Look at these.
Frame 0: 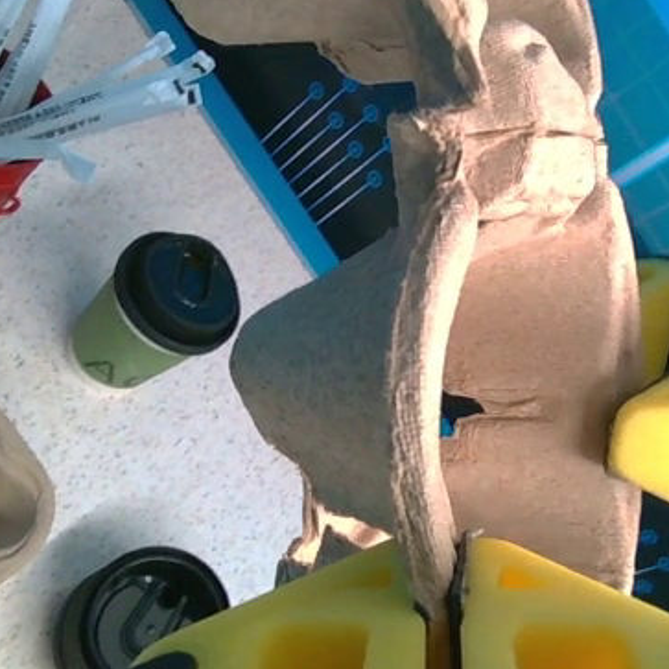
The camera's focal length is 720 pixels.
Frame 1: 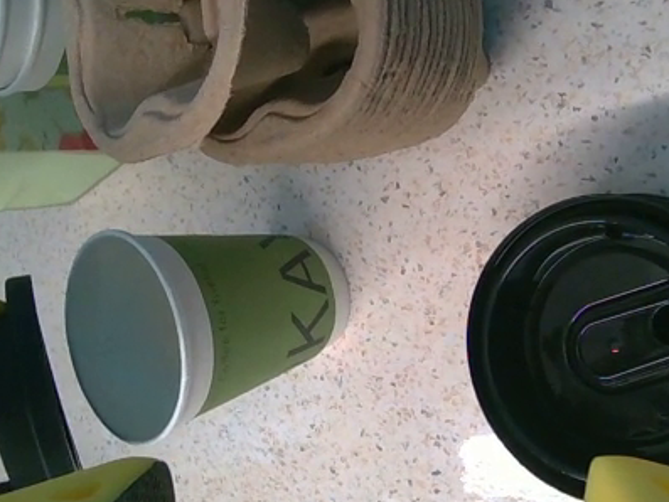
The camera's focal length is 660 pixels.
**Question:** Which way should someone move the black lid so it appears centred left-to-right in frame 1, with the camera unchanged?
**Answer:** left

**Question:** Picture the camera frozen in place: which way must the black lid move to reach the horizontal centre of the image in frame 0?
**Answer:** right

